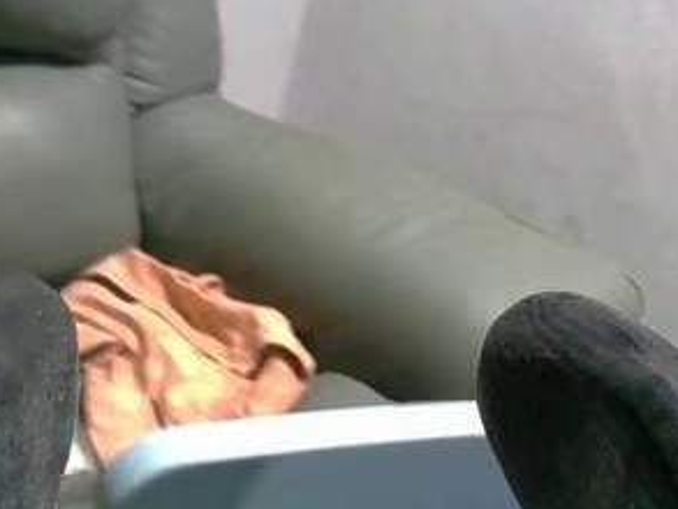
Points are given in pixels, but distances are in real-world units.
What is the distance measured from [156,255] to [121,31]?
256mm

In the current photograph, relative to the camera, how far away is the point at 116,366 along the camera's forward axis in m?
0.804

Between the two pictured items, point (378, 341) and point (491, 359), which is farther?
point (378, 341)

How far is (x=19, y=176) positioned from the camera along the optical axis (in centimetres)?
89.9

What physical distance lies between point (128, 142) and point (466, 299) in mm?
424

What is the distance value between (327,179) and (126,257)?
0.727 feet

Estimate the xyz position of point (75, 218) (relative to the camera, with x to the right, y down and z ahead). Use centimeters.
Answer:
(-27.2, -3.7, 94.6)

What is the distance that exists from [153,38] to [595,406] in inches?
41.10

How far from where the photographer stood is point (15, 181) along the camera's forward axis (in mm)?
895

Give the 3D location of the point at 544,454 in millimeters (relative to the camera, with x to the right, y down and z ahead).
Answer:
(19, 19, 90)

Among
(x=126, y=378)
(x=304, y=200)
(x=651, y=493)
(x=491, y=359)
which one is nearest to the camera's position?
(x=651, y=493)

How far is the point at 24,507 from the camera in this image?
0.076 metres

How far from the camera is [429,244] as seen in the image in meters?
0.891

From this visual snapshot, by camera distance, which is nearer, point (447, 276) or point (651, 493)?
point (651, 493)

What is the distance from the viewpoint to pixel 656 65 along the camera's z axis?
119.1 centimetres

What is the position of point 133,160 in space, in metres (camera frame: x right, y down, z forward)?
(-0.232, -0.106, 1.041)

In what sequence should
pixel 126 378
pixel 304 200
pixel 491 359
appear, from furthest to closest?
pixel 304 200
pixel 126 378
pixel 491 359

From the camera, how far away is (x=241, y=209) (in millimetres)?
961

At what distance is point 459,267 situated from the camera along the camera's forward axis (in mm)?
871

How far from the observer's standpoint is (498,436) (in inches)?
3.97

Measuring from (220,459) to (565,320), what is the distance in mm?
333

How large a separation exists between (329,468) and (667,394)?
37.6 cm

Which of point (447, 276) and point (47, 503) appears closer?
point (47, 503)
